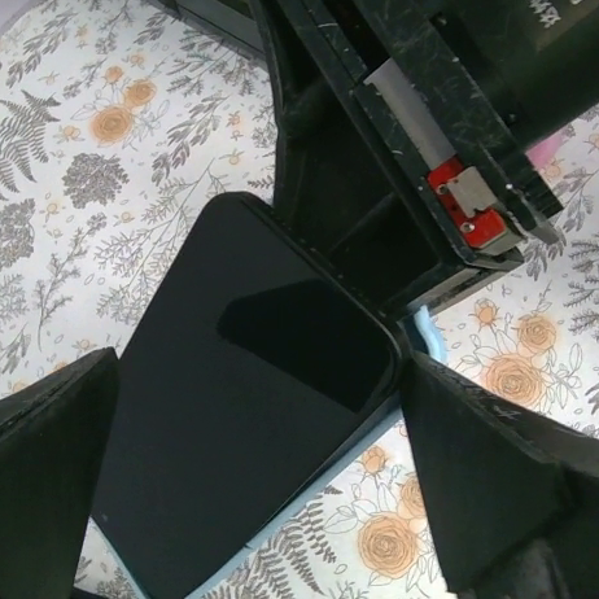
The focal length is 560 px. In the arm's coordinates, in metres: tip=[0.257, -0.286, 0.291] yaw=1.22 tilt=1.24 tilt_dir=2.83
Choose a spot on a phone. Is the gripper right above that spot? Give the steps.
Phone: pixel (240, 392)
Where the gripper would land: (252, 366)
Gap right in the picture ≈ -0.004 m
Gap up in the picture ≈ -0.006 m
Picture right, in the arm's axes = (cos(yaw), sin(yaw)) = (cos(1.22), sin(1.22)) = (0.344, 0.939)
Picture up, in the arm's axes = (-sin(yaw), cos(yaw)) = (-0.939, 0.344)
Move = gap right × picture right + gap up × picture up = -0.004 × (0.344, 0.939) + (-0.006) × (-0.939, 0.344) = (0.004, -0.006) m
Goal = tip + move = (0.257, -0.286) + (0.004, -0.006) = (0.261, -0.292) m
Distance to move = √(0.004² + (-0.006)²) = 0.007 m
Lined up (within 0.02 m)? 0.007 < 0.02, so yes
